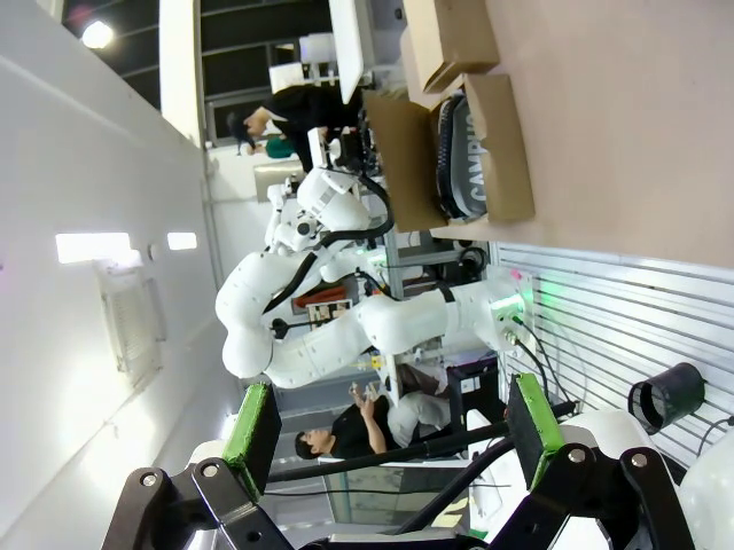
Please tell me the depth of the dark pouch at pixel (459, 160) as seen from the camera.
0.69 m
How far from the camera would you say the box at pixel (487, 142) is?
0.63 m
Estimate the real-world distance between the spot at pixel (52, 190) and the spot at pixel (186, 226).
2.85 m
